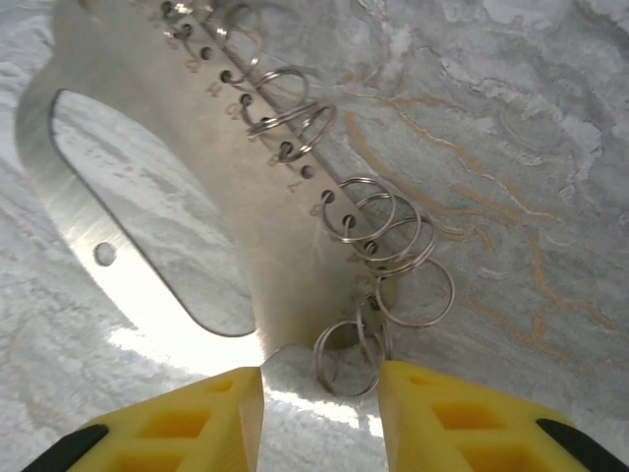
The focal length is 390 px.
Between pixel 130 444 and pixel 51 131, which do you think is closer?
pixel 130 444

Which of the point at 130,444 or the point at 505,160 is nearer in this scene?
the point at 130,444

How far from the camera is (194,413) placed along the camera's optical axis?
0.071 meters

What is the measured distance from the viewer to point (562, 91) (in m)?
0.112

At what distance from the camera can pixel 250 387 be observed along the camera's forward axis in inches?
3.21

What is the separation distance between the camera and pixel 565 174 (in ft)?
0.369

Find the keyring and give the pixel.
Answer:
(328,227)

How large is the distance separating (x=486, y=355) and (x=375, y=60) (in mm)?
97

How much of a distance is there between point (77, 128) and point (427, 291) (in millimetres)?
128

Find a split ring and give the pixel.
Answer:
(316, 354)

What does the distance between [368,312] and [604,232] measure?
7.4cm

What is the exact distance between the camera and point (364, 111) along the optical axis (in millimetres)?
119

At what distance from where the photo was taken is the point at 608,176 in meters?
0.111

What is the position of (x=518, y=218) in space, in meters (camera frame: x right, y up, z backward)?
(0.061, 0.005, -0.114)

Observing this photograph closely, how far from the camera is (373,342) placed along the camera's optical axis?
0.396ft

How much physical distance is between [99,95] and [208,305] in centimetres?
8.0

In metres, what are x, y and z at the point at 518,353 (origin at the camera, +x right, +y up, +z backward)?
(0.061, -0.036, -0.116)

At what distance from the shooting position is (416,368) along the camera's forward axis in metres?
0.085

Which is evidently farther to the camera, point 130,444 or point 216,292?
point 216,292
